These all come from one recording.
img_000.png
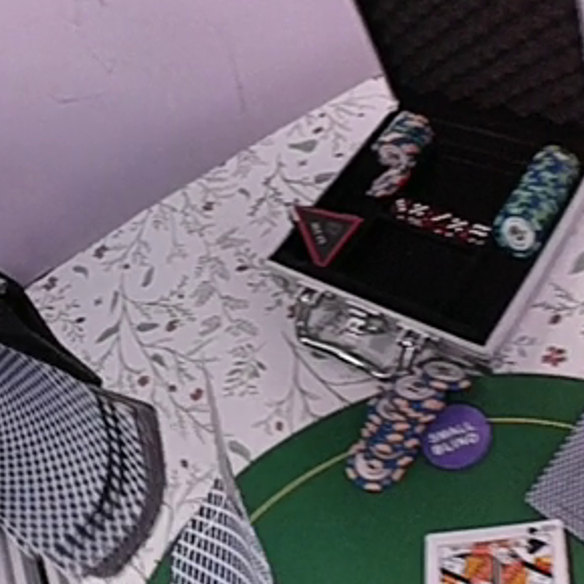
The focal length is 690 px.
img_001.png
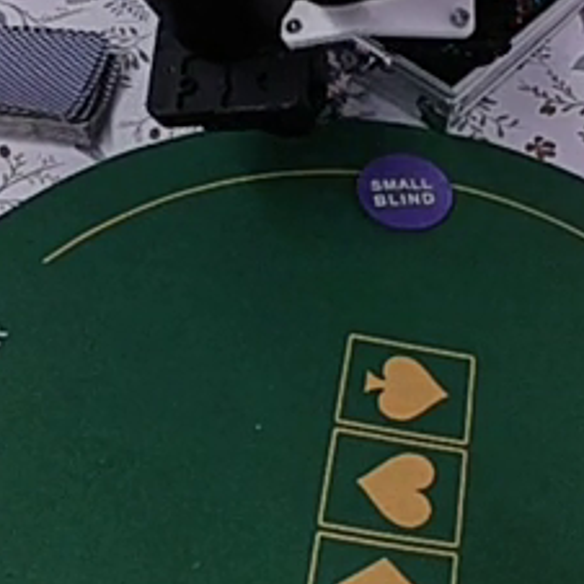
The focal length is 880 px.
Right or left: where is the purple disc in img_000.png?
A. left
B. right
B
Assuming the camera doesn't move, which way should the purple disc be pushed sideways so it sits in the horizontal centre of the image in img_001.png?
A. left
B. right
A
